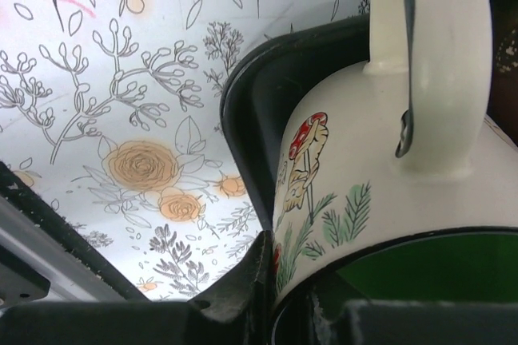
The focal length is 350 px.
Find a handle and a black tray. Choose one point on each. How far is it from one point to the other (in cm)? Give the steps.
Handle: at (448, 27), depth ≈ 7.1 cm
Black tray: at (288, 64), depth ≈ 15.2 cm
Difference across the image ≈ 4.0 cm
Depth difference = 15.2 - 7.1 = 8.1 cm
Straight-line distance = √(difference across the image² + depth difference²) = √(4.0² + 8.1²) = 9.0 cm
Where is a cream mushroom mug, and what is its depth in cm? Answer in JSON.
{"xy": [420, 215], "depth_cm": 8.1}
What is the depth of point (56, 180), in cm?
19.5
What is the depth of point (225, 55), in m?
0.162
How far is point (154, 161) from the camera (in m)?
0.199
